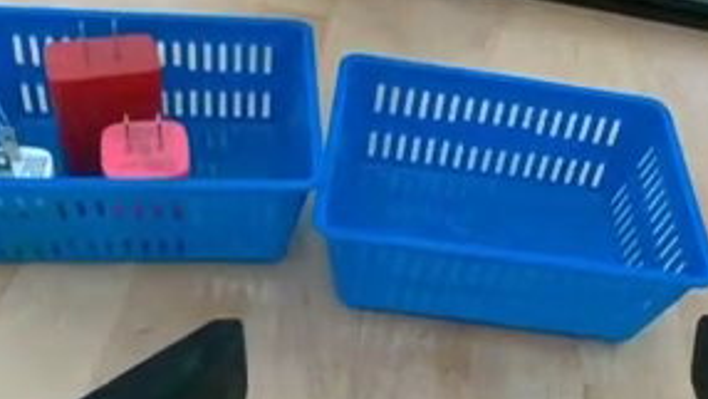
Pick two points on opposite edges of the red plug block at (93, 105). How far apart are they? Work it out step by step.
True span ~ 4.2 cm
Opposite edges: (56, 112), (158, 94)
Apparent span = sqrt((158 - 56)**2 + (112 - 94)**2) = 104 px
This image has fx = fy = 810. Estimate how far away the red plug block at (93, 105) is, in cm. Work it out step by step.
Depth = focal length * true span / apparent span = 810 * 4.2 / 104 = 32.7 cm
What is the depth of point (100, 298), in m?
0.318
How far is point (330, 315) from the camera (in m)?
0.328
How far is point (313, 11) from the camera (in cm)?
48.3
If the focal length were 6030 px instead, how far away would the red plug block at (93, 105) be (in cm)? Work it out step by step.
Depth = focal length * true span / apparent span = 6030 * 4.2 / 104 = 243.5 cm
